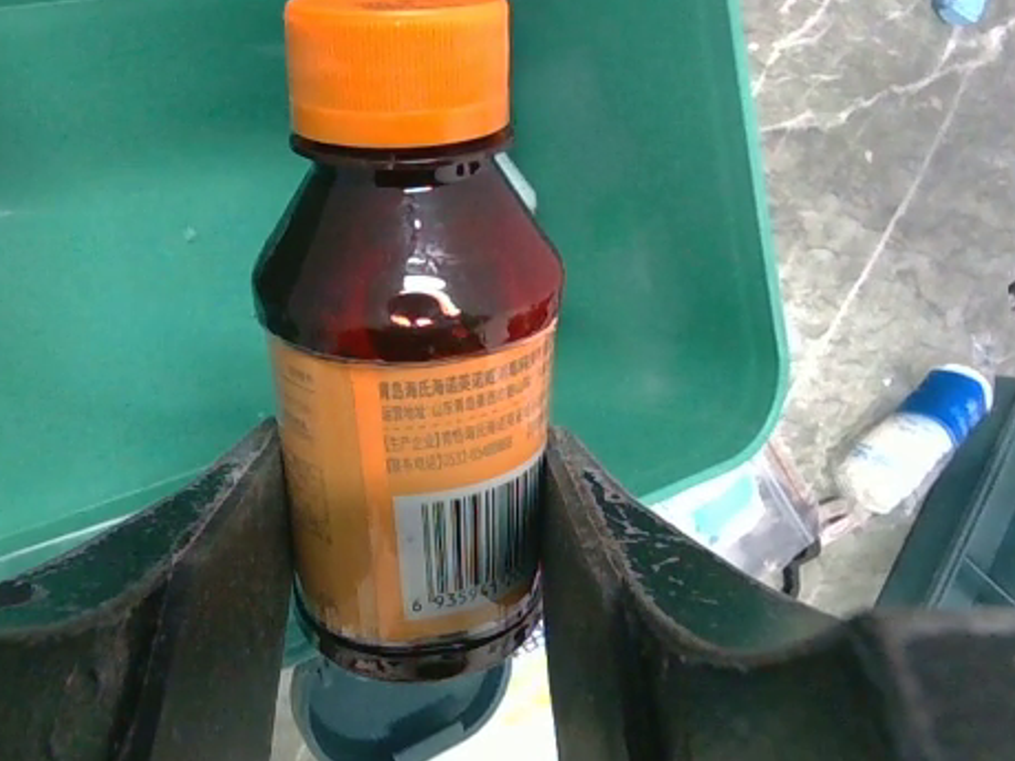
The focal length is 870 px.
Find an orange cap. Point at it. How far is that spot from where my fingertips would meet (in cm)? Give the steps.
Where the fingertips would meet: at (465, 452), depth ≈ 14.9 cm
Orange cap: at (396, 67), depth ≈ 9.7 cm
Forward = object depth - fingertip depth = 9.7 - 14.9 = -5.2 cm
Right of the fingertips ≈ -0.8 cm
Down from the fingertips ≈ -5.0 cm
Total distance = √(forward² + right² + down²) = √((-5.2)² + (-0.8)² + (-5.0)²) = 7.3 cm
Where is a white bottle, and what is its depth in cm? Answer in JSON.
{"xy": [899, 453], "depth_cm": 38.7}
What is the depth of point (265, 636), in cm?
11.7
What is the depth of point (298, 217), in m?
0.111
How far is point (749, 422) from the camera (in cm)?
21.0
